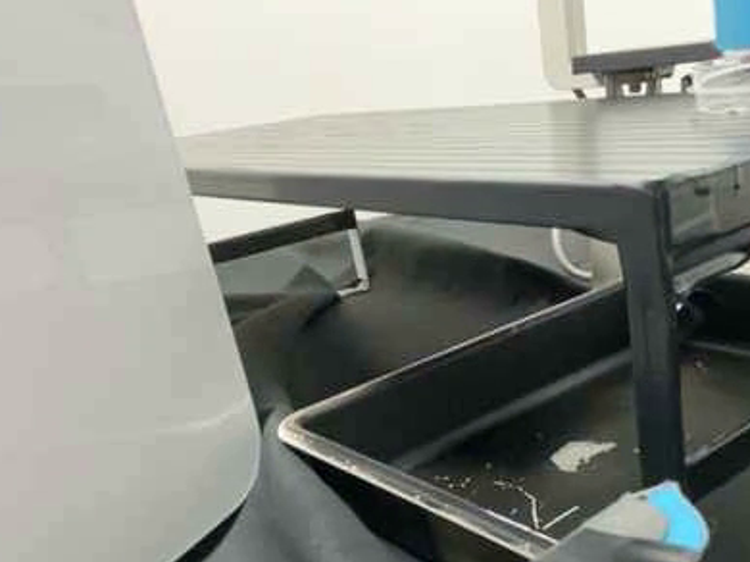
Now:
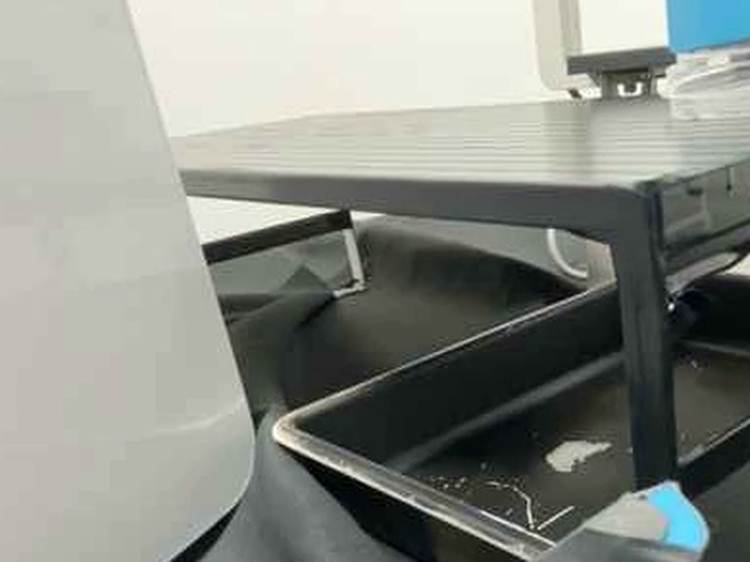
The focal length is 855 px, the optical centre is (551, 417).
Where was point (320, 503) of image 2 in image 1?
[326, 503]
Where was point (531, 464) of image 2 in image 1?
[536, 464]
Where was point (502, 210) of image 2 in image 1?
[509, 210]
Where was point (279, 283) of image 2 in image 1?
[283, 284]
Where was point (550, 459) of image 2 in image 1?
[555, 458]
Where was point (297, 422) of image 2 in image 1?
[302, 421]
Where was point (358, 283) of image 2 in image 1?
[362, 283]
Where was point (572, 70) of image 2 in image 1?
[576, 70]
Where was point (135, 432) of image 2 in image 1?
[141, 431]
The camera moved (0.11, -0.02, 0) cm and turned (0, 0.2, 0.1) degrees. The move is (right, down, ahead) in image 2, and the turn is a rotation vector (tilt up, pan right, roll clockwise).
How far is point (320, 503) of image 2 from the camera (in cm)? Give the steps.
Match in image 1: (326, 503)
Lens distortion: small
Corrected for the turn = (326, 503) rotated by (0, -0.2, -0.1) degrees = (323, 503)
Shift in x = 323 - 320 = 3 px, too small to triangulate
Estimated depth ~ 33.9 cm
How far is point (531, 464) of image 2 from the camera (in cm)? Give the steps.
Match in image 1: (536, 464)
Lens distortion: small
Corrected for the turn = (536, 464) rotated by (0, -0.2, -0.1) degrees = (533, 464)
Shift in x = 533 - 531 = 2 px, too small to triangulate
Estimated depth ~ 41.9 cm
